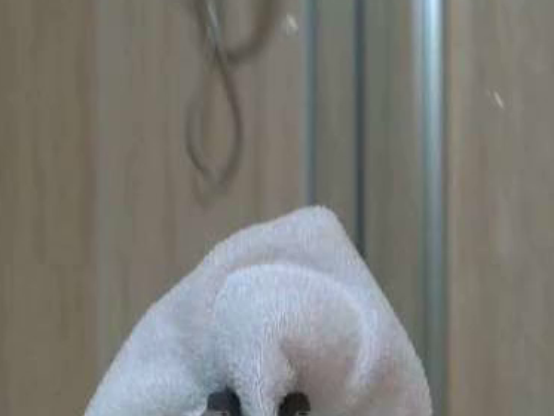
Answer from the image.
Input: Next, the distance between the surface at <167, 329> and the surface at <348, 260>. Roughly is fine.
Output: 9 cm
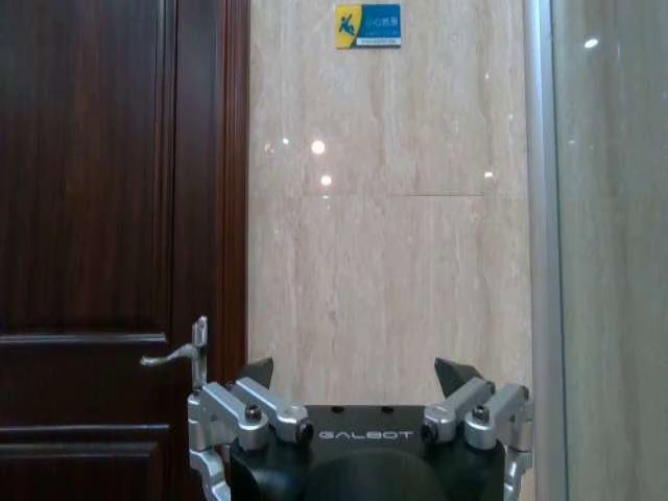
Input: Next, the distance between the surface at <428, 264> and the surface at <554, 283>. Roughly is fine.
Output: 21 cm
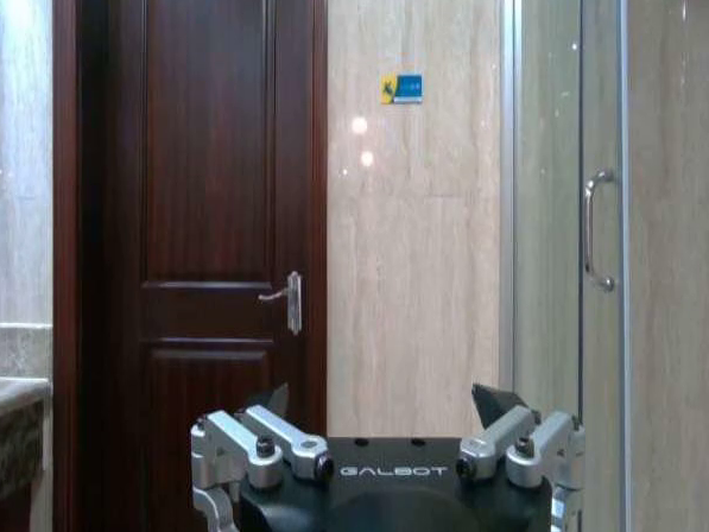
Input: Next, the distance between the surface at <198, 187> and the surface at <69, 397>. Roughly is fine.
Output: 60 cm
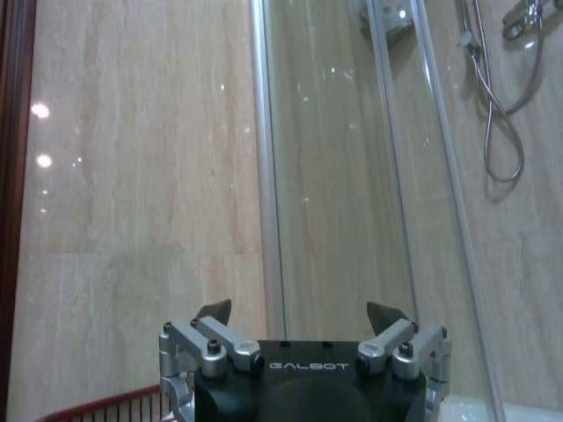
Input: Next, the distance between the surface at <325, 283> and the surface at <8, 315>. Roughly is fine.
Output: 56 cm
